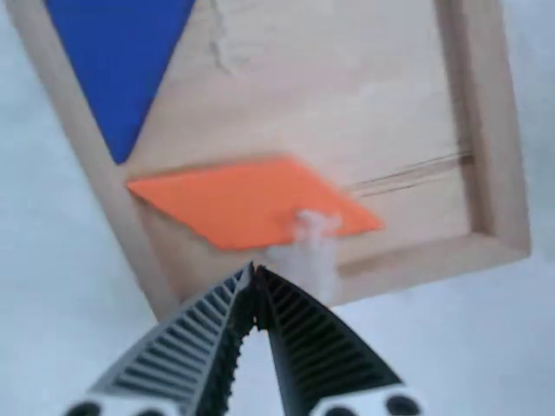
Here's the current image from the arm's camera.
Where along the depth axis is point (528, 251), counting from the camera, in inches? It's roughly 5.1 inches from the lens.
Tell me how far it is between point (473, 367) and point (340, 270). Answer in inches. approx 2.7 inches
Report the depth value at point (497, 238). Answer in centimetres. 12.7 centimetres, roughly.
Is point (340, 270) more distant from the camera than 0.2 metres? no
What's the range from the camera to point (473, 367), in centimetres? I'd estimate 15.0 centimetres.
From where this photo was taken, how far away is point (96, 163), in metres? The camera is 0.120 metres from point (96, 163).
